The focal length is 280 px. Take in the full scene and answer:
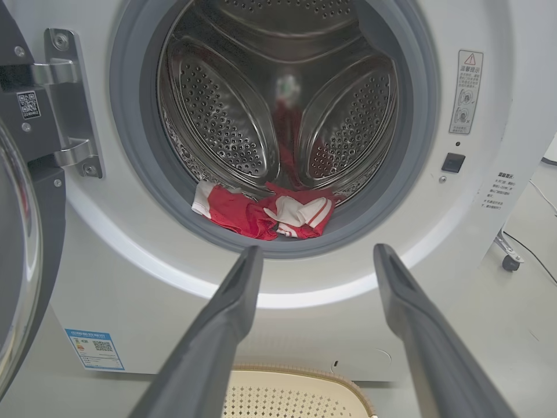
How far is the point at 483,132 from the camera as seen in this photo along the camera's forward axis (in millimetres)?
279

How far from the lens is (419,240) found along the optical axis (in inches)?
13.77

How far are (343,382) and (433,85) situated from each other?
0.41 meters

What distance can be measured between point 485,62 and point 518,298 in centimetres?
90.8

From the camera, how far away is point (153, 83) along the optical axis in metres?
0.33

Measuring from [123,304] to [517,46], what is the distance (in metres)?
0.55

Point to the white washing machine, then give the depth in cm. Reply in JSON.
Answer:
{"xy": [139, 290], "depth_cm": 40.0}

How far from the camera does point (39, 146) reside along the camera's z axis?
0.869ft

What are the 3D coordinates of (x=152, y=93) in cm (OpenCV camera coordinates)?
(-13.7, -12.7, 33.0)

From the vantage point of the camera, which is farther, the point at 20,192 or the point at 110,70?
the point at 110,70

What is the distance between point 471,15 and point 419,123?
4.04 inches

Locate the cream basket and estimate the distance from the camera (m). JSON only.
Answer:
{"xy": [290, 395], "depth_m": 0.422}

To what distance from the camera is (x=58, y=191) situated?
11.43 inches

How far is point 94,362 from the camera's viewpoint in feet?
1.58

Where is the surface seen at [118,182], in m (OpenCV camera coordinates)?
(-0.182, -0.030, 0.345)

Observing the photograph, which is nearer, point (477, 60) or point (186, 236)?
point (477, 60)

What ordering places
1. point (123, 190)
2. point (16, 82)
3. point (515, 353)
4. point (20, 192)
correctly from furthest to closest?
point (515, 353), point (123, 190), point (16, 82), point (20, 192)

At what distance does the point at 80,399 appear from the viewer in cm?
48.1

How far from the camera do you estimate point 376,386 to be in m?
0.58
